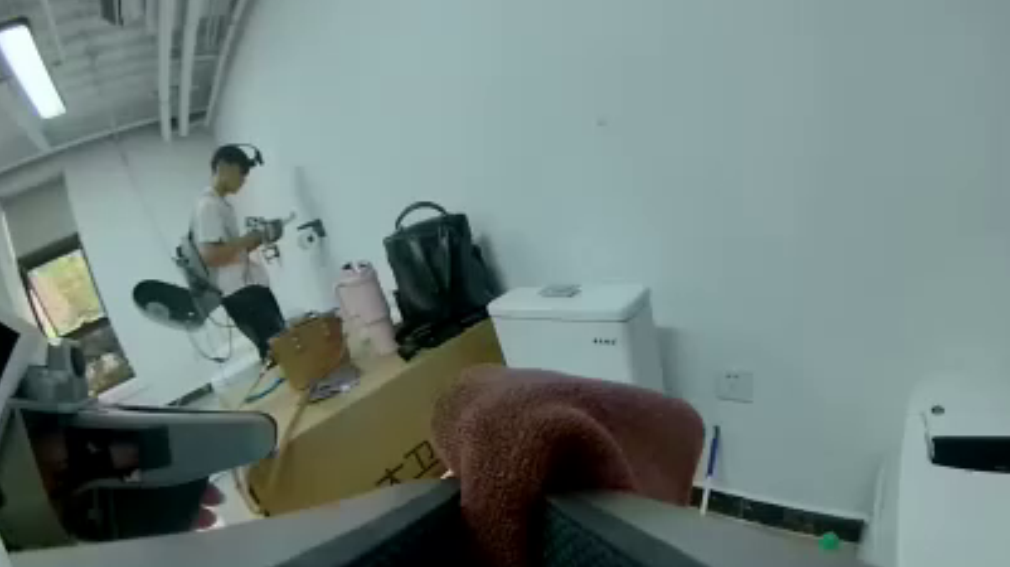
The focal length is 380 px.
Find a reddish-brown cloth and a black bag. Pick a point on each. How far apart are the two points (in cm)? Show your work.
Reddish-brown cloth: pixel (520, 437), depth ≈ 9.6 cm
Black bag: pixel (442, 278), depth ≈ 99.1 cm
Offset in the image plane ≈ 17.0 cm
Depth offset = 99.1 − 9.6 = 89.5 cm
Distance = √(offset in the image plane² + depth offset²) = √(17.0² + 89.5²) = 91.1 cm
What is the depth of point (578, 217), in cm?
88.4
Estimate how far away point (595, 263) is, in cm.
89.5
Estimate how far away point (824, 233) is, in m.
0.540
